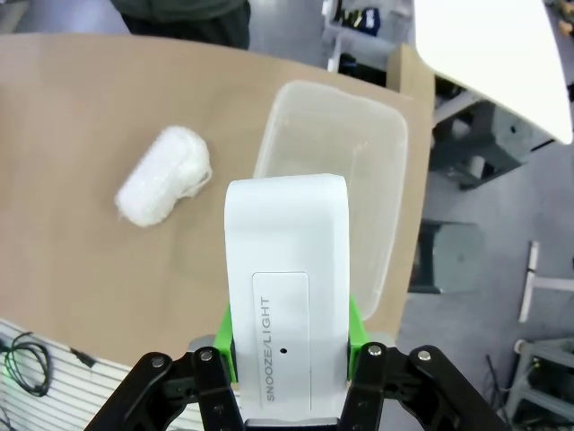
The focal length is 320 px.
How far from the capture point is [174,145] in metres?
0.436

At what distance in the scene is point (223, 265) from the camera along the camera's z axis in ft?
1.706

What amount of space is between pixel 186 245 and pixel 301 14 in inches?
61.71

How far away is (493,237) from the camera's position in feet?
5.456

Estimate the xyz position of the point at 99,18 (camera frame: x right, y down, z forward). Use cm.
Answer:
(-104.2, -112.6, 134.5)

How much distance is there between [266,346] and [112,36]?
2.149 feet

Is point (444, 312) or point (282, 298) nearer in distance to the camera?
point (282, 298)

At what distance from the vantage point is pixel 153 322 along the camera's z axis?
0.499 m

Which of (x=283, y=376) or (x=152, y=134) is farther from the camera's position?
(x=152, y=134)

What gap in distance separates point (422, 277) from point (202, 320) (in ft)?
3.052

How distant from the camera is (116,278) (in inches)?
19.36

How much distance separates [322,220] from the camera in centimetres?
10.7

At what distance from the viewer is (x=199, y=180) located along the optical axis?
1.547 feet

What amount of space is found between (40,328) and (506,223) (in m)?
2.176

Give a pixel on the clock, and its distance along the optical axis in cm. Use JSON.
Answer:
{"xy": [286, 296], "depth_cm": 11.0}

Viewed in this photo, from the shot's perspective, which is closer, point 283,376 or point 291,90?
point 283,376

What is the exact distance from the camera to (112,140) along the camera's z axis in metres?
0.499

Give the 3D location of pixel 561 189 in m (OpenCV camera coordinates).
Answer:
(2.016, -0.241, 1.782)
